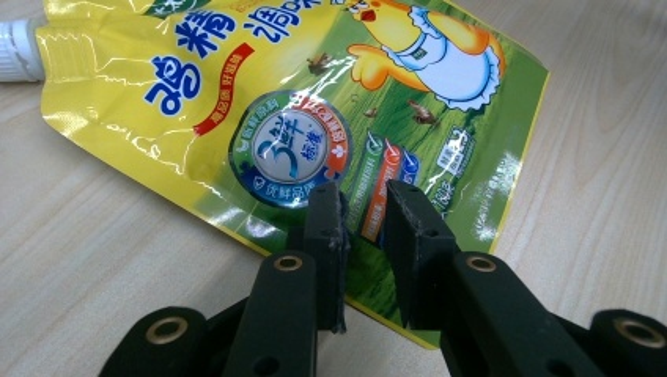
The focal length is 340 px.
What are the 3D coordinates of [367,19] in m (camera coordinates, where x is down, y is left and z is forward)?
(-0.072, -0.014, 0.145)

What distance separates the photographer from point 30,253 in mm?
110

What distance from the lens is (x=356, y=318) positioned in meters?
0.115

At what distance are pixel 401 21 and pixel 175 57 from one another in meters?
0.095

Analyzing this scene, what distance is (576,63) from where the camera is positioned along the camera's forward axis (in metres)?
0.187

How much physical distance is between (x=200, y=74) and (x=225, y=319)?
0.098 metres

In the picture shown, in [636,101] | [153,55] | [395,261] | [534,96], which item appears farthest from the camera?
[636,101]

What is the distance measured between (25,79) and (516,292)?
0.176 meters

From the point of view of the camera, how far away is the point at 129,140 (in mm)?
116

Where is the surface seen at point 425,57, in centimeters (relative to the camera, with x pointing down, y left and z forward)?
(-5.5, -3.8, 14.1)

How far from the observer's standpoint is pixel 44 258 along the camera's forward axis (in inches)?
4.34

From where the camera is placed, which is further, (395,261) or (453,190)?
(453,190)

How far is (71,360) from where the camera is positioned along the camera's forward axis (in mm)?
100

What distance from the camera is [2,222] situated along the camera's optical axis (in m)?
0.113

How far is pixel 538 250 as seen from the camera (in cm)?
13.5

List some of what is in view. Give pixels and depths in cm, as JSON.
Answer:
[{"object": "printed pouch", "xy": [291, 101], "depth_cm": 12.1}]

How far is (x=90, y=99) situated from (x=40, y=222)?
45 millimetres

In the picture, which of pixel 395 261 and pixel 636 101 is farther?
pixel 636 101
